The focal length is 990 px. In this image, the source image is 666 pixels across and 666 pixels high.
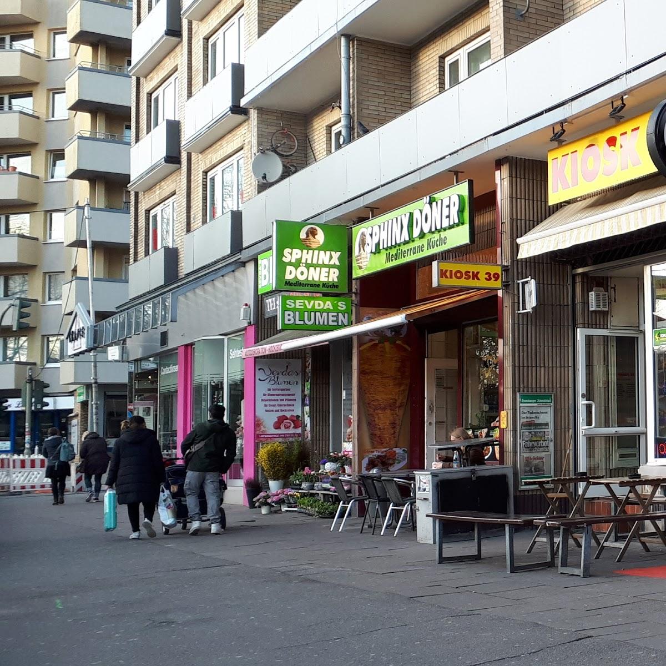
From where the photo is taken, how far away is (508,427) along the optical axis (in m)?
11.8

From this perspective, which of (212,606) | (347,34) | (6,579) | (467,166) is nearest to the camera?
(212,606)

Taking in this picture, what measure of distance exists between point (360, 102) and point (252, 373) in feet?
18.1

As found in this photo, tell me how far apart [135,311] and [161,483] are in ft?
32.1

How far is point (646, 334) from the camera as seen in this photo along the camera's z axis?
38.4 feet

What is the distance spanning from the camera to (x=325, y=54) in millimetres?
16750

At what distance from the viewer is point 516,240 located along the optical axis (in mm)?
11664

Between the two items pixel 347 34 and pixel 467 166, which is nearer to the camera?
pixel 467 166

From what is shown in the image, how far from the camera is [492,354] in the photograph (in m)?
15.2

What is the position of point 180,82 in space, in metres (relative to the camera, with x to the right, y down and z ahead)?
(-3.72, -6.10, 24.23)

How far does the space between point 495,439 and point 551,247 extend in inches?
121

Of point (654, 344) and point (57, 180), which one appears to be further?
point (57, 180)

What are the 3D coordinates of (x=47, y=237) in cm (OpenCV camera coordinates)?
(-1322, -441, 4597)

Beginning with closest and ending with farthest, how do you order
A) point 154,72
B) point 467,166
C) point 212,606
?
point 212,606, point 467,166, point 154,72

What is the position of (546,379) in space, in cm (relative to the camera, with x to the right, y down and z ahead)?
(262, 57, 1216)

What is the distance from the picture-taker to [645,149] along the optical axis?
10.1m

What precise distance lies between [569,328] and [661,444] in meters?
1.82

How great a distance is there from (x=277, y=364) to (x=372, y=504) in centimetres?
517

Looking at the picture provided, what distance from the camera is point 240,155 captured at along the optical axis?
68.1 ft

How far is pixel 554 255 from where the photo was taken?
487 inches

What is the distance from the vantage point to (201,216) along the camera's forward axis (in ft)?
74.1

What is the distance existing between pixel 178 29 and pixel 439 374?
1292 cm

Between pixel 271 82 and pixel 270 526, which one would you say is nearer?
pixel 270 526
